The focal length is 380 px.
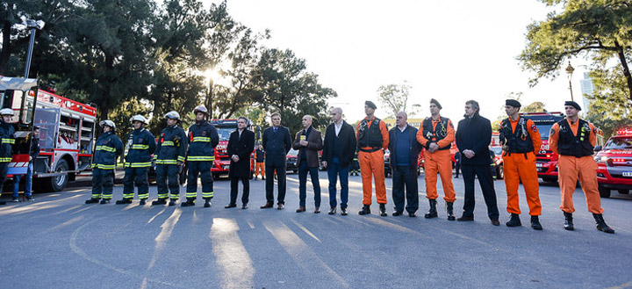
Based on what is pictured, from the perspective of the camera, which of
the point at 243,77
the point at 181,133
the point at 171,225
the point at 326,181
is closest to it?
the point at 171,225

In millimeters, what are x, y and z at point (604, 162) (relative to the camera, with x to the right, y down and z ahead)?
(7434, 475, 9859)

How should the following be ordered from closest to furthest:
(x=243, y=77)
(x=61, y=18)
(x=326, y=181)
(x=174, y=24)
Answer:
1. (x=326, y=181)
2. (x=61, y=18)
3. (x=174, y=24)
4. (x=243, y=77)

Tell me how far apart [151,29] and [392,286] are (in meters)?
23.6

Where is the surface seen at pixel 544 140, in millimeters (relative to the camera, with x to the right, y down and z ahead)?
(8035, -123, 13438)

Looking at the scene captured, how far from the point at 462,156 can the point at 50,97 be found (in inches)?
441

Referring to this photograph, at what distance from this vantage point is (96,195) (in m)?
8.23

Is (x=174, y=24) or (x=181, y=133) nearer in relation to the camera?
(x=181, y=133)

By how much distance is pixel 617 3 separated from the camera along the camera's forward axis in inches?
760

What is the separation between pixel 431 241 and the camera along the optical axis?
4660 mm

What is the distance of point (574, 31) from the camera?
2077 cm

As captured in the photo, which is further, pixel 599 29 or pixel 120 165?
pixel 120 165

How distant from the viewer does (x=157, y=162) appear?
786 centimetres

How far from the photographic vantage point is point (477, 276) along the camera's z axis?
3.36 metres

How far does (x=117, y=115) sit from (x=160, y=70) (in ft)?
33.8

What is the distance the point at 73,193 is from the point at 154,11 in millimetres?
17318

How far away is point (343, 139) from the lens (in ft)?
22.7

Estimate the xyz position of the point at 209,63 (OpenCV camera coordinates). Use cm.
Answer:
(-831, -629, 2978)

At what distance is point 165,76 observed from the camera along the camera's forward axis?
26.3m

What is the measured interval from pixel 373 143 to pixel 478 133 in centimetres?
172

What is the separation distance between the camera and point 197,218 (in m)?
6.29

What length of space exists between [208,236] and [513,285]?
11.4 feet

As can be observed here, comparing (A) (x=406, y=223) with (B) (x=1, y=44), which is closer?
(A) (x=406, y=223)
